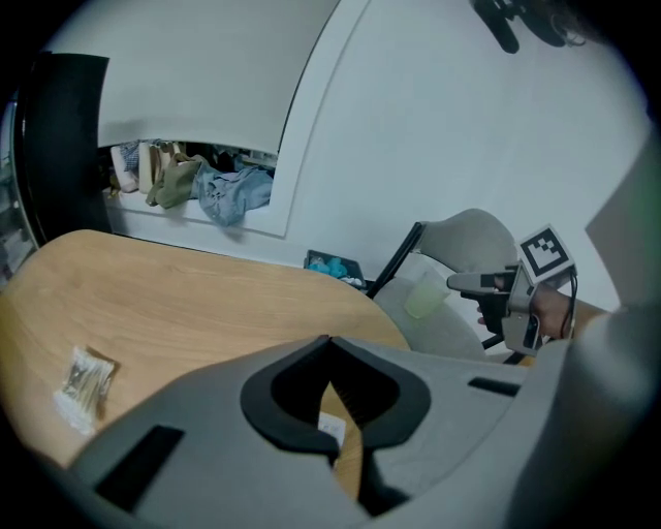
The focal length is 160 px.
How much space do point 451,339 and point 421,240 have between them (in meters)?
0.321

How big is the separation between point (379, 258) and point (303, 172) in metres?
0.620

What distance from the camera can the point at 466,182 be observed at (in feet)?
2.137

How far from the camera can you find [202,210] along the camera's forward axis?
1.800ft

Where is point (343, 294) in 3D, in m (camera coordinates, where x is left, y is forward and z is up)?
(-0.026, 0.324, -0.072)

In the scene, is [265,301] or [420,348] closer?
[265,301]

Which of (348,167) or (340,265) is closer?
(348,167)

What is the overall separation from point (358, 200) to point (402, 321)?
0.548 metres

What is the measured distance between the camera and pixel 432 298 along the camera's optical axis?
31.5 centimetres

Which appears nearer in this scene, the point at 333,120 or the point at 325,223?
the point at 333,120

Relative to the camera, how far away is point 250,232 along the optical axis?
69.2 cm

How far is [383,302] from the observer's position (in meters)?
0.365

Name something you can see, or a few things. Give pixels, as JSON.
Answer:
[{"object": "white sachet", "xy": [332, 424]}, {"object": "clear packet", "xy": [85, 377]}]

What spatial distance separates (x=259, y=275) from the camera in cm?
28.4

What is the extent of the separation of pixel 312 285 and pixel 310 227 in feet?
1.534

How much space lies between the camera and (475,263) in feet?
1.616

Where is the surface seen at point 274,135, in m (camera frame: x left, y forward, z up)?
(0.270, 0.595, 0.594)

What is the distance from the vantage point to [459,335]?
1.131ft
